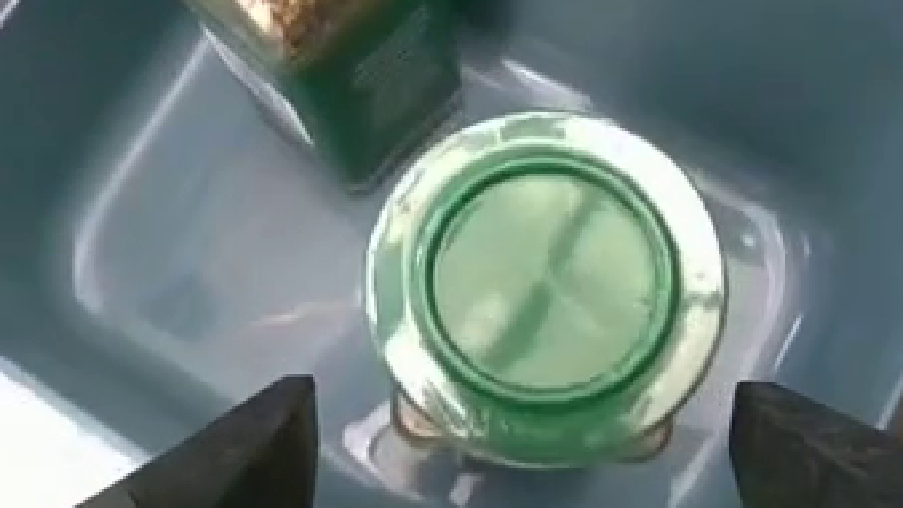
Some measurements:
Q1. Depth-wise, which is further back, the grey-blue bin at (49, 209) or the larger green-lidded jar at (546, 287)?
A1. The grey-blue bin, by depth.

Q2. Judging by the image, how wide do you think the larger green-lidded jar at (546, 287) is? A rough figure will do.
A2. Around 4 centimetres, I'd say.

